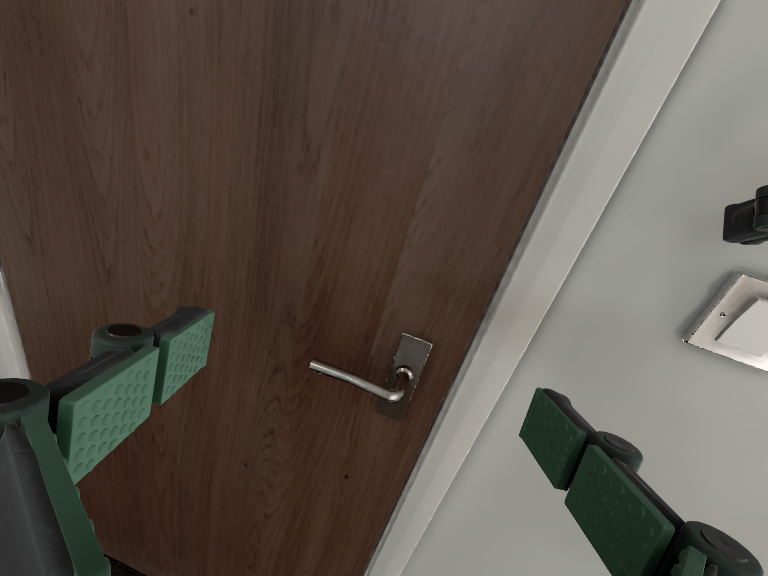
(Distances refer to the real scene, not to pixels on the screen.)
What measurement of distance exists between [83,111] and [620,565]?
2.203 ft

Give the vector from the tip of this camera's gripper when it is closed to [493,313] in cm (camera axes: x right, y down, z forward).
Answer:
(13.1, -0.8, 28.7)

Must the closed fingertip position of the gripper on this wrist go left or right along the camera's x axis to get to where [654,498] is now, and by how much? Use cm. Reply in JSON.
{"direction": "right", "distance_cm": 8.0}

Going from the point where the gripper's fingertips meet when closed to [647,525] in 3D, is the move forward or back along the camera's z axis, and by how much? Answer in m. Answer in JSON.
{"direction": "back", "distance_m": 0.064}

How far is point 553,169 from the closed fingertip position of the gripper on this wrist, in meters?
0.314

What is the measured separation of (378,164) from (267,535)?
799 millimetres

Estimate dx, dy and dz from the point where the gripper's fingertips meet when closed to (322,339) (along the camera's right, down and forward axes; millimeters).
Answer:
(-83, 36, 388)

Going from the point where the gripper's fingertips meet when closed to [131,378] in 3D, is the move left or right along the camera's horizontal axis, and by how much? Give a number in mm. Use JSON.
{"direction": "left", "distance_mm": 64}

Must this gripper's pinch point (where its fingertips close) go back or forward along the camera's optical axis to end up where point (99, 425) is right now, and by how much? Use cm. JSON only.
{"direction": "back", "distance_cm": 6.9}

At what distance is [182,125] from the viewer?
47.2 cm

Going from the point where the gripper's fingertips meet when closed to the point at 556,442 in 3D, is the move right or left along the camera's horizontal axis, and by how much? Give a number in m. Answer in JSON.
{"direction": "right", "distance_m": 0.069}

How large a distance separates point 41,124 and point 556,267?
0.684 meters

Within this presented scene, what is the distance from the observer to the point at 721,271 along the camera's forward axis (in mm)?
379

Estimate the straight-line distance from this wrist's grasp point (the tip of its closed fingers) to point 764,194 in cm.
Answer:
26.6

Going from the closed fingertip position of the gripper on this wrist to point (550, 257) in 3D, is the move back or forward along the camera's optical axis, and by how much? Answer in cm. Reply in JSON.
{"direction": "forward", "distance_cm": 23.7}

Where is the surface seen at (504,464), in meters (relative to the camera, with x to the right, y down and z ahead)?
(0.172, 0.251, 0.557)

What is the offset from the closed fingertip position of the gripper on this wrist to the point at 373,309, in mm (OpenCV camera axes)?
(-10, -9, 343)

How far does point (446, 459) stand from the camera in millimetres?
565

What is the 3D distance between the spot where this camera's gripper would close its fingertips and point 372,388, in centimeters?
32.8

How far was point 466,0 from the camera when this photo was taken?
0.345m
